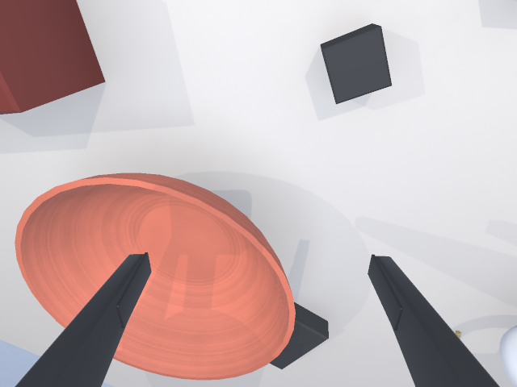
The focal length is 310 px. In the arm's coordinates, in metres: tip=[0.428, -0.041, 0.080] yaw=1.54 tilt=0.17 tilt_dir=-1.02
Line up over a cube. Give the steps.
Cube: at (357, 63)
Spot straight below the gripper: (282, 154)
Gap right in the image ≈ 0.028 m
Gap up in the image ≈ 0.050 m
Image right, in the arm's axes = (cos(yaw), sin(yaw)) = (cos(1.54), sin(1.54)) = (0.031, 1.000)
Image up, in the arm's axes = (-sin(yaw), cos(yaw)) = (-1.000, 0.031)
Move = gap right × image right + gap up × image up = 0.028 × (0.031, 1.000) + 0.050 × (-1.000, 0.031) = (-0.049, 0.030) m
New position = tip + move = (0.428, -0.041) + (-0.049, 0.030) = (0.379, -0.011) m
Length of the move = √((-0.049)² + 0.030²) = 0.057 m
Lined up before the move (within 0.02 m)? 0.057 ≥ 0.02, so no
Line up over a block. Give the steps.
Block: at (303, 336)
Spot straight below the gripper: (282, 154)
Gap right in the image ≈ 0.022 m
Gap up in the image ≈ -0.130 m
Image right, in the arm's axes = (cos(yaw), sin(yaw)) = (cos(1.54), sin(1.54)) = (0.031, 1.000)
Image up, in the arm's axes = (-sin(yaw), cos(yaw)) = (-1.000, 0.031)
Move = gap right × image right + gap up × image up = 0.022 × (0.031, 1.000) + (-0.130) × (-1.000, 0.031) = (0.131, 0.018) m
New position = tip + move = (0.428, -0.041) + (0.131, 0.018) = (0.559, -0.023) m
Length of the move = √(0.131² + 0.018²) = 0.132 m
Lined up before the move (within 0.02 m)? 0.132 ≥ 0.02, so no
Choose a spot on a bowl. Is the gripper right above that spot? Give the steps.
Bowl: at (191, 282)
Spot straight below the gripper: (282, 154)
Gap right in the image ≈ -0.061 m
Gap up in the image ≈ -0.103 m
Image right, in the arm's axes = (cos(yaw), sin(yaw)) = (cos(1.54), sin(1.54)) = (0.031, 1.000)
Image up, in the arm's axes = (-sin(yaw), cos(yaw)) = (-1.000, 0.031)
Move = gap right × image right + gap up × image up = -0.061 × (0.031, 1.000) + (-0.103) × (-1.000, 0.031) = (0.101, -0.064) m
New position = tip + move = (0.428, -0.041) + (0.101, -0.064) = (0.529, -0.105) m
Length of the move = √(0.101² + (-0.064)²) = 0.120 m
Lined up (within 0.02 m)? 0.120 ≥ 0.02, so no
